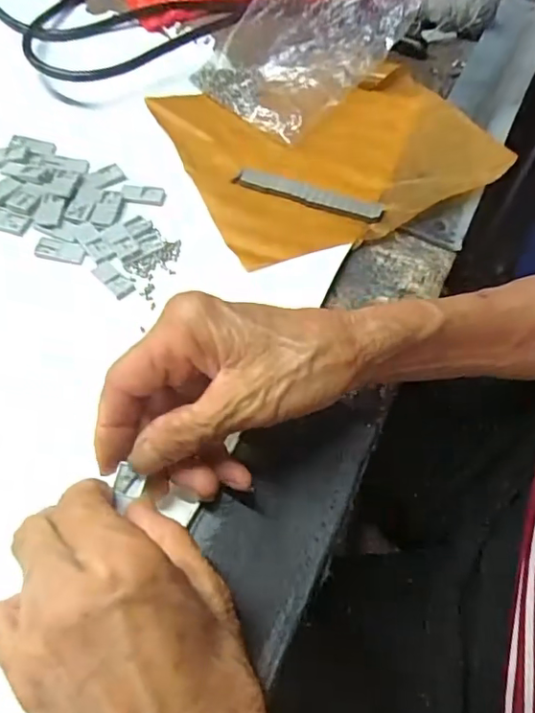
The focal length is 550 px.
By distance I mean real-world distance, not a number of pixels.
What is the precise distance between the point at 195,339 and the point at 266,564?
10.1 centimetres

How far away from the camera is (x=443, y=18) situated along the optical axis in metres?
0.47

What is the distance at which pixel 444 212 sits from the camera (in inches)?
13.95

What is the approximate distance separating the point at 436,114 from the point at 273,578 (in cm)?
33.9

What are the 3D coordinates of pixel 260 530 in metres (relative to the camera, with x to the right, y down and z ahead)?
(-0.003, 0.077, 0.237)

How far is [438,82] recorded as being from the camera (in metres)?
0.45

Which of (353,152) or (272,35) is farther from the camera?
(272,35)

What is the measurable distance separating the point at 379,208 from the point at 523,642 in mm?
260

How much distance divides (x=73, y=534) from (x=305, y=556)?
0.10m

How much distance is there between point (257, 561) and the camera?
23.0 cm

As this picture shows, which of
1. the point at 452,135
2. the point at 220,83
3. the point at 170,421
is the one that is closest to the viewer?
the point at 170,421

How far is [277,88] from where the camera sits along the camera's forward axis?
41.7 centimetres

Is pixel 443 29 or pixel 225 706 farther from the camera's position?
pixel 443 29

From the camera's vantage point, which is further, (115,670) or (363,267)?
(363,267)

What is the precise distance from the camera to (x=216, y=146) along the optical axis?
39.7 centimetres

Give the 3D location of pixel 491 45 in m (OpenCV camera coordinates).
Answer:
(0.186, -0.255, 0.468)

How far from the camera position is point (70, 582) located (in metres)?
0.16

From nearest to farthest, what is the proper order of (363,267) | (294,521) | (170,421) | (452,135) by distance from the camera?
(170,421) < (294,521) < (363,267) < (452,135)

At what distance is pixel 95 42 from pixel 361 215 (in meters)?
0.29

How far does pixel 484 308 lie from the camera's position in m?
0.26

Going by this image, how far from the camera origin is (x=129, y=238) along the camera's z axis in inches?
13.17

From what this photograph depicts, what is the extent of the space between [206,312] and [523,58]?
414 mm

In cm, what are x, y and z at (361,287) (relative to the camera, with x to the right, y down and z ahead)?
(5.7, -4.0, 33.1)
